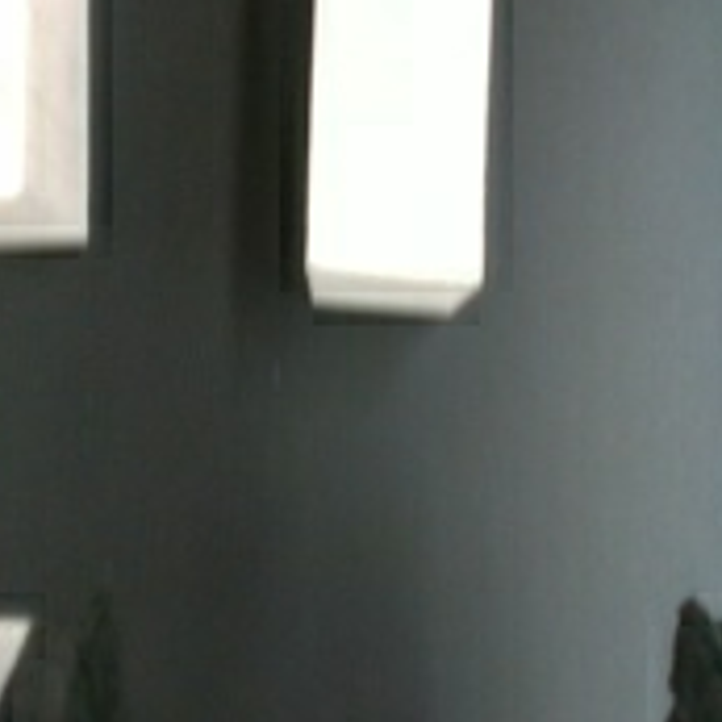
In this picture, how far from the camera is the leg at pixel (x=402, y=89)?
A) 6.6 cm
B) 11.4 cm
B) 11.4 cm
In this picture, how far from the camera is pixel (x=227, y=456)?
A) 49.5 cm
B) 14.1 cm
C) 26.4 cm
B) 14.1 cm
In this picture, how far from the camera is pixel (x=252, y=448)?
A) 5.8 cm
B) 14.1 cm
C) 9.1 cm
B) 14.1 cm
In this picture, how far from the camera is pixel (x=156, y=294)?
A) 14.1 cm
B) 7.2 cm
A) 14.1 cm
